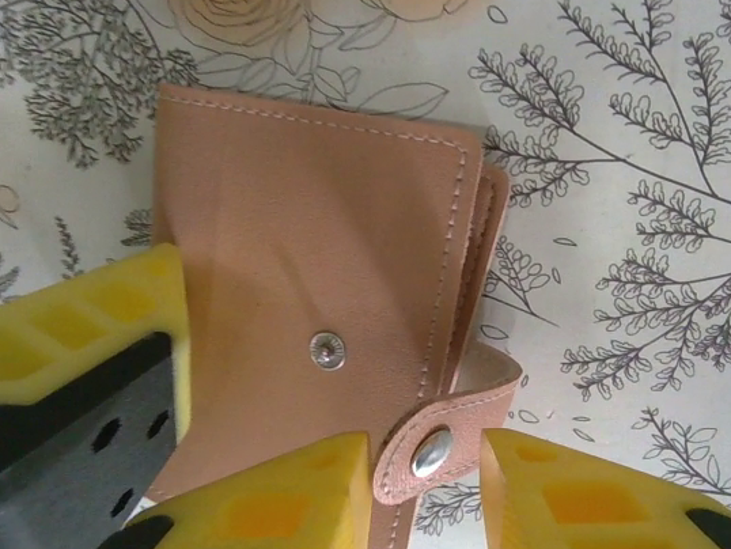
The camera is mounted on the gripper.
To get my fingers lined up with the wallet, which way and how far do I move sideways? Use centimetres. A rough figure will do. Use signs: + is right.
-2
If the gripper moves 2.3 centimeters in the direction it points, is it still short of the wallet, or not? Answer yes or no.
Yes.
